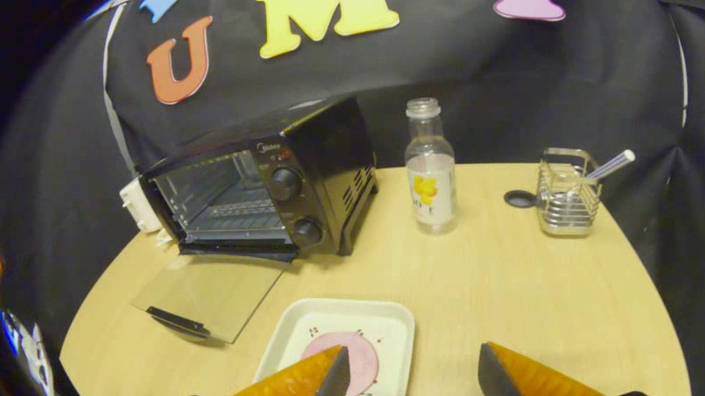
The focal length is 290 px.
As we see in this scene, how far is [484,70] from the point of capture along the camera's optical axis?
504mm

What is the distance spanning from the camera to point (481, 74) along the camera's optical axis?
0.51 meters

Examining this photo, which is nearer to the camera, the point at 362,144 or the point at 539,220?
the point at 539,220

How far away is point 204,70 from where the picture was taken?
65.7cm

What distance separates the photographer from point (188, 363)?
0.873ft

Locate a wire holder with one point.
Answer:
(567,194)

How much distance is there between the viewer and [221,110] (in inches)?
28.14

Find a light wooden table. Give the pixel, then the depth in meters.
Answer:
(530, 296), 0.240 meters

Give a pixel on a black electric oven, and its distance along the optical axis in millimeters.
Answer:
[282,181], 304 millimeters

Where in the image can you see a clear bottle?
(430, 167)

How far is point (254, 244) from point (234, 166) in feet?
0.93

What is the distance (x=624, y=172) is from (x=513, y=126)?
0.35 m

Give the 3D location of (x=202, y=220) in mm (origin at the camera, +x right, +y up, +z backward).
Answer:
(-298, -36, -503)

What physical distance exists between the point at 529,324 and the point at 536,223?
0.19m

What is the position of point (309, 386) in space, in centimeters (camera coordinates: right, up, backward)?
(-2.3, -8.7, -9.4)

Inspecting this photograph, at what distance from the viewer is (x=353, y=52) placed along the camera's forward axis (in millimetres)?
572

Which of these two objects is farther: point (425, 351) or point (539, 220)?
point (539, 220)

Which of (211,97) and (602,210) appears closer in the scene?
(602,210)

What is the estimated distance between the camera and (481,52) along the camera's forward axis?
0.48 m

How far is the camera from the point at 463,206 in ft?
1.38

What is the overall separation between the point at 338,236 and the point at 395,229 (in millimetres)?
95
